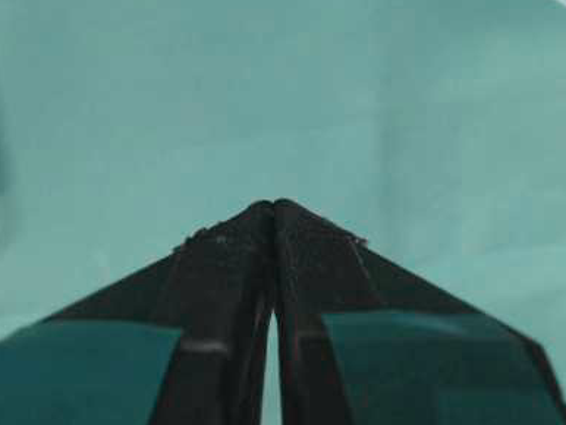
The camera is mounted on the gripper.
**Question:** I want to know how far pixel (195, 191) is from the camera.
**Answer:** Approximately 17.2 in.

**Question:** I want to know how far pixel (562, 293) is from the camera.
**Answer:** Approximately 4.5 in.

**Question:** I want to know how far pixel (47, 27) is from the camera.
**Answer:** Approximately 15.4 in.

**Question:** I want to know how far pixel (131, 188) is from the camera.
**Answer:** Approximately 16.9 in.

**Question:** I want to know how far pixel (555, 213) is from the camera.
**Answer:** Approximately 18.9 in.

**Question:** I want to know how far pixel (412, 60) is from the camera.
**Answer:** Approximately 16.9 in.

